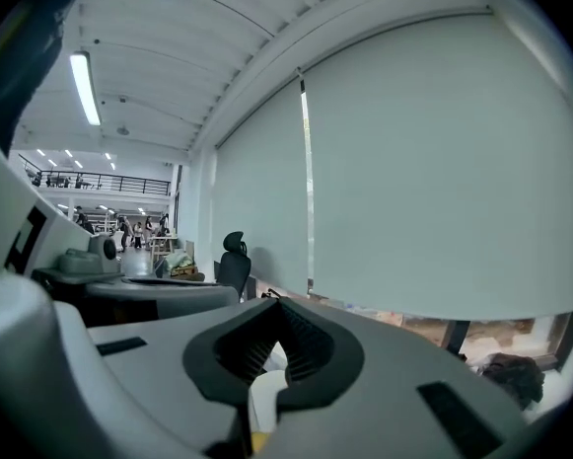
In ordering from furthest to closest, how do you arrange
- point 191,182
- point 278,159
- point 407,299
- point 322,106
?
point 191,182
point 278,159
point 322,106
point 407,299

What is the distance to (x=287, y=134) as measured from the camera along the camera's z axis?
1.05 m

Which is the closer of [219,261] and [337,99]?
[337,99]

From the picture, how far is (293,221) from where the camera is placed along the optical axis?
1.01 m

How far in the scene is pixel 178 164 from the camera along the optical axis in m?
2.57

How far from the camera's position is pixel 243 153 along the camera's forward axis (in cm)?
151.8

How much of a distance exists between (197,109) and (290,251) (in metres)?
2.31

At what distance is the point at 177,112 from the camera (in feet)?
4.90

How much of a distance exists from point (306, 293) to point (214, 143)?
254.4 cm

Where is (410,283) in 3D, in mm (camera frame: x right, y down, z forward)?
(547, 240, 529)

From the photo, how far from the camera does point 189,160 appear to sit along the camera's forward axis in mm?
2637

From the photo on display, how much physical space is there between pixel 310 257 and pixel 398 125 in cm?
87.1

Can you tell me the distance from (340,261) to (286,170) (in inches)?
28.85

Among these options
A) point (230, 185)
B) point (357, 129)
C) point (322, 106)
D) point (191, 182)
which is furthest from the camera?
point (191, 182)

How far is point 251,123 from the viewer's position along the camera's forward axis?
1432 mm

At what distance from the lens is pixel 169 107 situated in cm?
135.1

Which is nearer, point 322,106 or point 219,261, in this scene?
point 322,106

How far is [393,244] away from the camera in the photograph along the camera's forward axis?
1.942 ft

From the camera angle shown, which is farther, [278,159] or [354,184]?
[278,159]

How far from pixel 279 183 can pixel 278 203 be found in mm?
162

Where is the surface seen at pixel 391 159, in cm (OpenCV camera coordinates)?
(49.9, -33.0, 58.8)

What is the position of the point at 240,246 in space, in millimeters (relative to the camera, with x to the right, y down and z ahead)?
(-357, 130, 1113)

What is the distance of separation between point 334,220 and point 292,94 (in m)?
1.15
